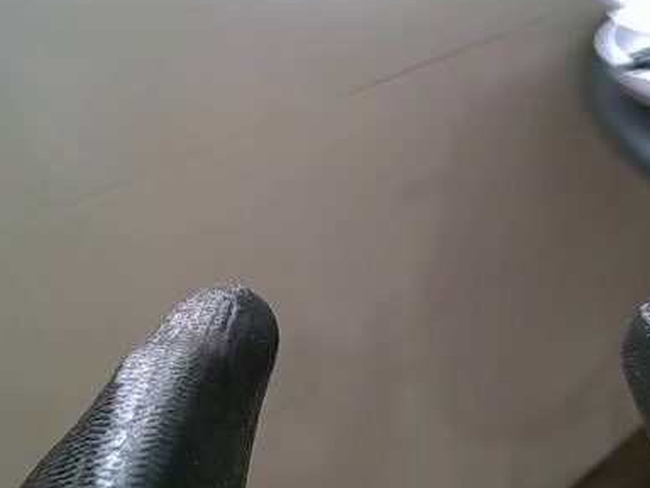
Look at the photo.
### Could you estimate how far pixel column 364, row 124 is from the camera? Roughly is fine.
Roughly 0.51 m

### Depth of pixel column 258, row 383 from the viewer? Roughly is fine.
Roughly 0.10 m

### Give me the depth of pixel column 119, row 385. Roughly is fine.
Roughly 0.08 m

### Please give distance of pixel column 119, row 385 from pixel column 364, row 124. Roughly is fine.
Roughly 0.45 m

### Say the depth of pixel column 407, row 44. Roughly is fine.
Roughly 0.50 m

